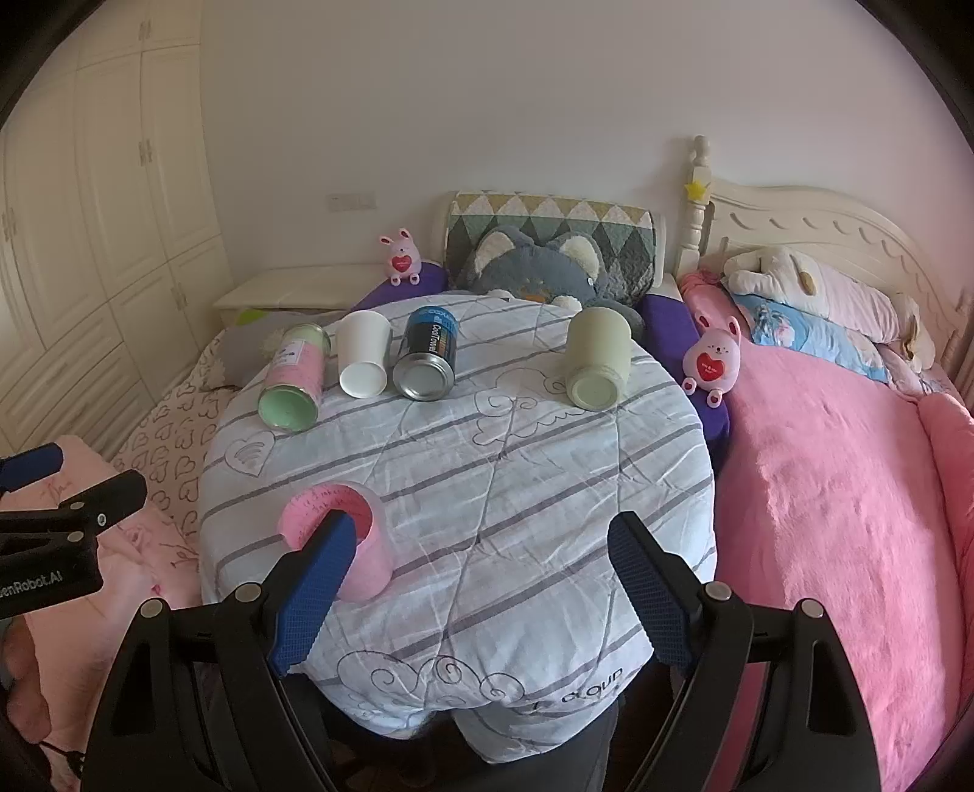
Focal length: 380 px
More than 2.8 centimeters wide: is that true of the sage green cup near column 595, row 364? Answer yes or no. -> Yes.
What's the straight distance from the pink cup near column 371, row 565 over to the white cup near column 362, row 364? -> 21.7 centimeters.
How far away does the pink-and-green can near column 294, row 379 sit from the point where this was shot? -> 33.0 centimeters.
